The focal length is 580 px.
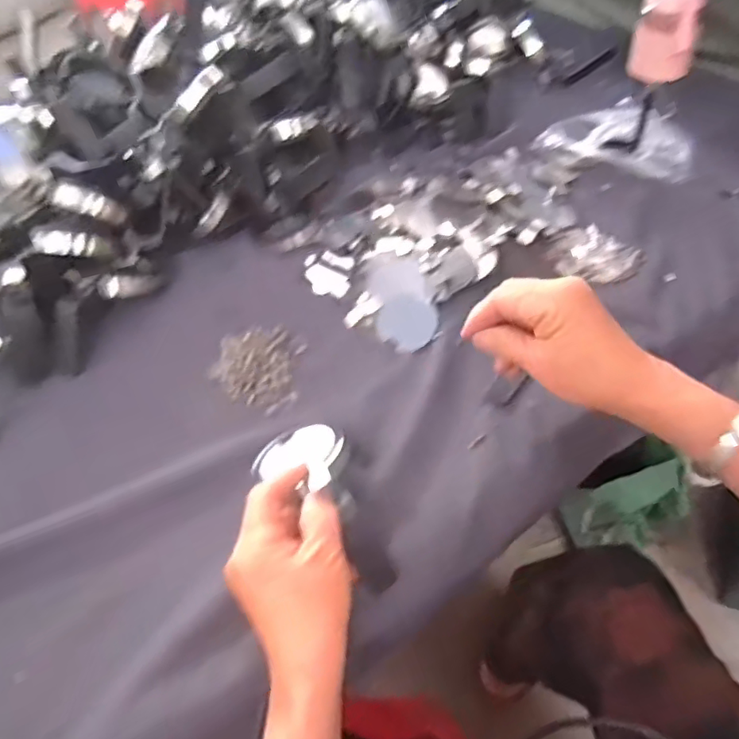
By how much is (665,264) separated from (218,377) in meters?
0.42

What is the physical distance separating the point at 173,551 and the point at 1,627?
10.9cm

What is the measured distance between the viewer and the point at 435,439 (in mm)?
449

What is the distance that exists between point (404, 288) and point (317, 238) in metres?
0.13

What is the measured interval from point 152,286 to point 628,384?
453 mm

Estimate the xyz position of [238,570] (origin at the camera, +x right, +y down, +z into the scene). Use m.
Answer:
(-0.075, 0.117, 0.345)

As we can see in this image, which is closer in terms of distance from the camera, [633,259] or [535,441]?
[535,441]

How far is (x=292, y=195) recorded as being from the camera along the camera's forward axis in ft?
2.03

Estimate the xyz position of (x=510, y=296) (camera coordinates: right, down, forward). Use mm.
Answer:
(87, -45, 349)

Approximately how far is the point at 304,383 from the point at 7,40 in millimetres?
2536

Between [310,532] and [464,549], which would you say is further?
[464,549]

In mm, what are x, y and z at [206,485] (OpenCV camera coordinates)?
(-121, 87, 451)

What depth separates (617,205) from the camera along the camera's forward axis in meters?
0.58

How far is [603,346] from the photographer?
330 millimetres

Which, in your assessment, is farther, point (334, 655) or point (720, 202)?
point (720, 202)

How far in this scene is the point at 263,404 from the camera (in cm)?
49.4

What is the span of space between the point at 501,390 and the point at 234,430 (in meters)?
0.22

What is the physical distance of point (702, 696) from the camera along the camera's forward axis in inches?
15.61

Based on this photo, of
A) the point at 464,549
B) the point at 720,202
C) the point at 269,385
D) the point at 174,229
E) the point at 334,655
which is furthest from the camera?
the point at 174,229

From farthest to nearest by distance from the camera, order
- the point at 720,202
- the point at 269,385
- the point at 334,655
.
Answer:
the point at 720,202, the point at 269,385, the point at 334,655

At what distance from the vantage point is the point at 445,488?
1.407 ft

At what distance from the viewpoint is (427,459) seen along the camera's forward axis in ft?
1.45

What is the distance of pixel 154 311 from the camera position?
589 mm
